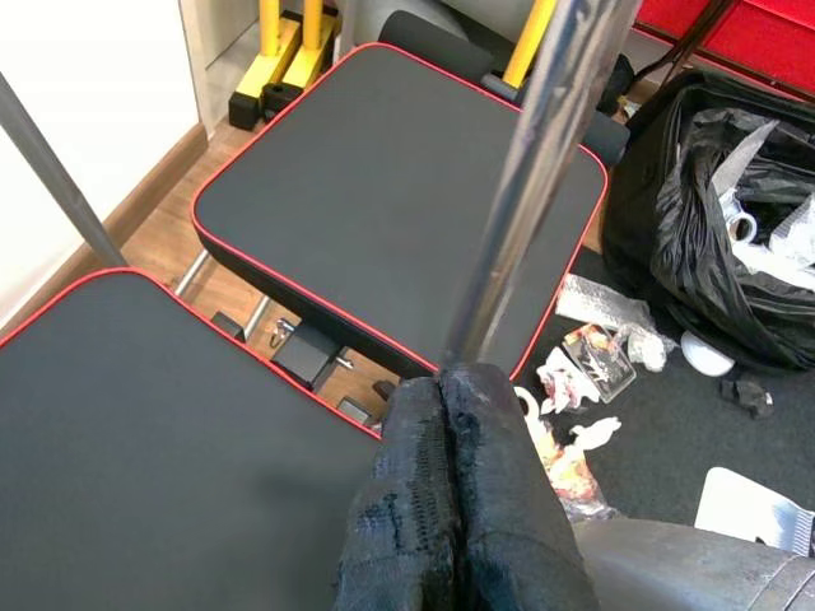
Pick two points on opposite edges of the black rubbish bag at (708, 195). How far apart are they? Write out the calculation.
Physical span ≈ 47.6 cm
Opposite edges: (708, 74), (708, 343)
Span in pixels = 343 - 74 = 269 px
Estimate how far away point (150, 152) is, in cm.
85.9
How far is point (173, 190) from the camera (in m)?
0.928
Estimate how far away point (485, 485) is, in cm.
6.4
